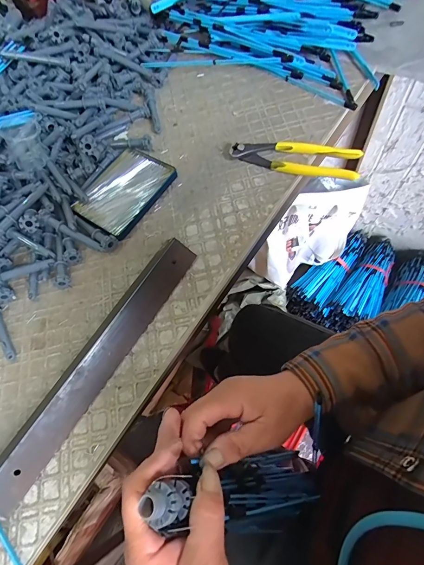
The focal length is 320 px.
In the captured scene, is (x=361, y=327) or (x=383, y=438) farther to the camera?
(x=361, y=327)

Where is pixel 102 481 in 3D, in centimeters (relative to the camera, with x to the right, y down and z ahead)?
(-27.5, 50.0, 79.9)

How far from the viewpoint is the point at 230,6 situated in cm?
52.9

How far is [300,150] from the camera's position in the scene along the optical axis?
418mm

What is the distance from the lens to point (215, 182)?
1.416 ft

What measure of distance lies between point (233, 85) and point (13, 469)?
22.46 inches

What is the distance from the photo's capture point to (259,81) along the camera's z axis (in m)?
0.493

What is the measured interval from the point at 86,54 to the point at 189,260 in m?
0.401

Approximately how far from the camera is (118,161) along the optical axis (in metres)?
0.474

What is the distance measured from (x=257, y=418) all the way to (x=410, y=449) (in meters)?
0.114

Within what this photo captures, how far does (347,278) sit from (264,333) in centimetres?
47.6

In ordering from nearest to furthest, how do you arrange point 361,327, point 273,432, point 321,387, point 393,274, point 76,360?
point 273,432, point 321,387, point 361,327, point 76,360, point 393,274

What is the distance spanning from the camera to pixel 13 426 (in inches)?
13.22

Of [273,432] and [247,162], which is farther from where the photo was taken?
[247,162]

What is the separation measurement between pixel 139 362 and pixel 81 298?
0.112 meters

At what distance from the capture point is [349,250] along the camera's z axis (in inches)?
38.05

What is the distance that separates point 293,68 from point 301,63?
0.020m

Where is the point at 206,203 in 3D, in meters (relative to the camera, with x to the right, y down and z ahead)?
(-0.007, -0.104, 0.418)

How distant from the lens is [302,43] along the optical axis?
1.536ft

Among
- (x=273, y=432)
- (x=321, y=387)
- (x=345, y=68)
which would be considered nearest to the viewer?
(x=273, y=432)

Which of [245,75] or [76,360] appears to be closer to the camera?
[76,360]

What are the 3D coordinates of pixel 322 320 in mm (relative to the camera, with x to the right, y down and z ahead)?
(336, 115, 972)

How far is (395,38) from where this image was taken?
0.462 m
